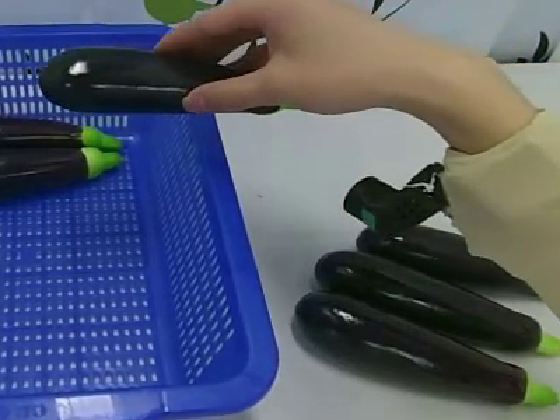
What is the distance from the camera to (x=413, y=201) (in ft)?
1.245

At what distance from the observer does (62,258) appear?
47.2cm

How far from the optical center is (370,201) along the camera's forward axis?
1.284 ft

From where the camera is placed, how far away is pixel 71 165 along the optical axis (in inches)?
20.34

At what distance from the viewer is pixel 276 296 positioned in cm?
48.6

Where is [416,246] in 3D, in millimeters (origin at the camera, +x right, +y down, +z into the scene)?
(94, 29, 522)

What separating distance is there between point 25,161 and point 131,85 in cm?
13.7

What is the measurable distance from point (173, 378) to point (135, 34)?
292mm

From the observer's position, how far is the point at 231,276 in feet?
1.223

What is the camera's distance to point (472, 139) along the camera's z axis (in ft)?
1.131

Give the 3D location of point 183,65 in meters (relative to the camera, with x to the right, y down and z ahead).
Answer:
(-0.060, -0.101, 0.418)

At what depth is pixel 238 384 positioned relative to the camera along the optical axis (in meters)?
0.330

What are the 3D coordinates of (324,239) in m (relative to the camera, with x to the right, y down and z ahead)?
(0.032, 0.025, 0.538)

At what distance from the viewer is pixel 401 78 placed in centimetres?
33.3
